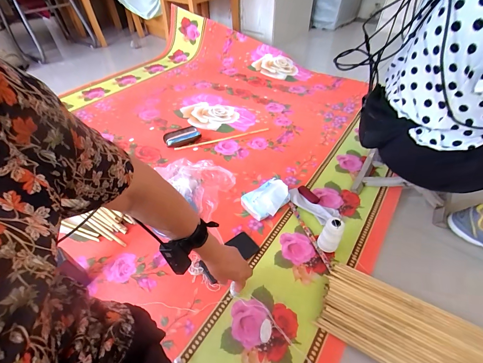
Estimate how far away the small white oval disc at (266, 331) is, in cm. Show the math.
Endpoints: (265, 318), (265, 343)
Physical span ≈ 5.6 cm
Apparent span = 343 − 318 = 25 px
Focal length ≈ 240 px
Distance = focal length × physical span / apparent span = 240 × 5.6 / 25 = 53.8 cm
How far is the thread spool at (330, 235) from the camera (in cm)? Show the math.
Endpoints: (339, 218), (323, 251)
Physical span ≈ 10.3 cm
Apparent span = √((339 − 323)² + (251 − 218)²) = 37 px
Distance = focal length × physical span / apparent span = 240 × 10.3 / 37 = 66.8 cm
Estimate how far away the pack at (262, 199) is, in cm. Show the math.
Endpoints: (246, 210), (287, 186)
Physical span ≈ 16.3 cm
Apparent span = √((287 − 246)² + (210 − 186)²) = 48 px
Distance = focal length × physical span / apparent span = 240 × 16.3 / 48 = 81.5 cm
